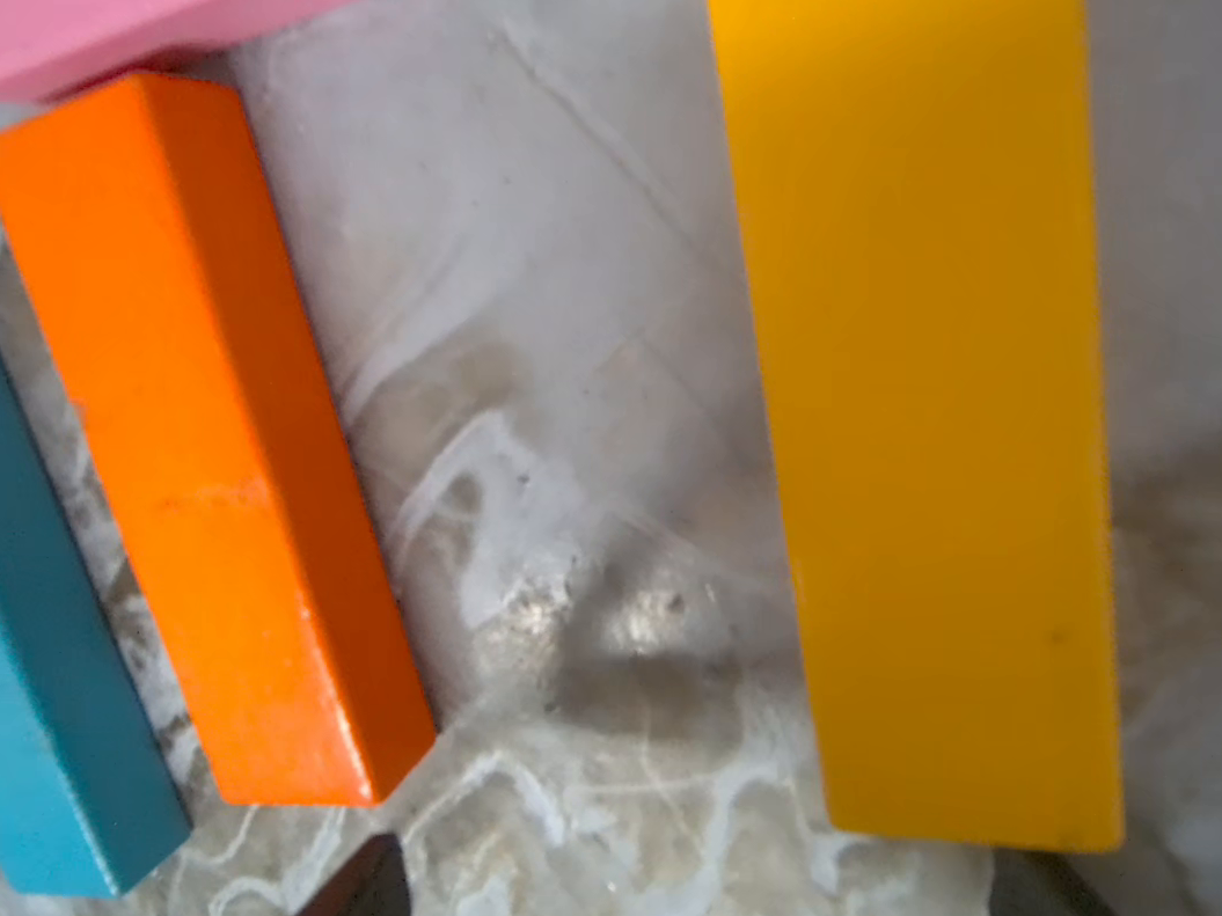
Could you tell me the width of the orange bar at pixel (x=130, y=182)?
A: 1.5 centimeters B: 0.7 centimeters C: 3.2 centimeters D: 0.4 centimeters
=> C: 3.2 centimeters
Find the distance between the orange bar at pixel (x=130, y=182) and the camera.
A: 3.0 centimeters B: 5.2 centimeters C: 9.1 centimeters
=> C: 9.1 centimeters
